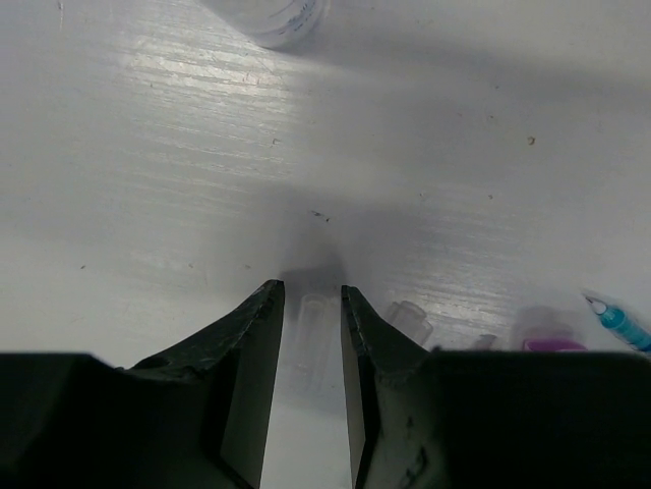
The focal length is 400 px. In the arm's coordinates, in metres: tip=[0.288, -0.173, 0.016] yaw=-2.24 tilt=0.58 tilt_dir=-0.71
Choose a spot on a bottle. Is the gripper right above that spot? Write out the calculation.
Bottle: at (275, 22)
Where the gripper would land: (309, 285)
Offset right in the image ≈ -0.011 m
Offset up in the image ≈ 0.091 m
Image right, in the arm's axes = (cos(yaw), sin(yaw)) = (cos(-2.24), sin(-2.24)) = (-0.620, -0.784)
Image up, in the arm's axes = (-sin(yaw), cos(yaw)) = (0.784, -0.620)
Move = offset right × image right + offset up × image up = -0.011 × (-0.620, -0.784) + 0.091 × (0.784, -0.620) = (0.078, -0.048) m
Goal = tip + move = (0.288, -0.173) + (0.078, -0.048) = (0.366, -0.221) m
Length of the move = √(0.078² + (-0.048)²) = 0.092 m
Lined up (within 0.02 m)? 0.092 ≥ 0.02, so no
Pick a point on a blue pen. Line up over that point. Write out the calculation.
Blue pen: at (613, 318)
Where the gripper would land: (309, 285)
Offset right in the image ≈ 0.120 m
Offset up in the image ≈ -0.011 m
Image right, in the arm's axes = (cos(yaw), sin(yaw)) = (cos(-2.24), sin(-2.24)) = (-0.620, -0.784)
Image up, in the arm's axes = (-sin(yaw), cos(yaw)) = (0.784, -0.620)
Move = offset right × image right + offset up × image up = 0.120 × (-0.620, -0.784) + (-0.011) × (0.784, -0.620) = (-0.083, -0.087) m
Goal = tip + move = (0.288, -0.173) + (-0.083, -0.087) = (0.205, -0.260) m
Length of the move = √((-0.083)² + (-0.087)²) = 0.120 m
Lined up already (within 0.02 m)? 0.120 ≥ 0.02, so no
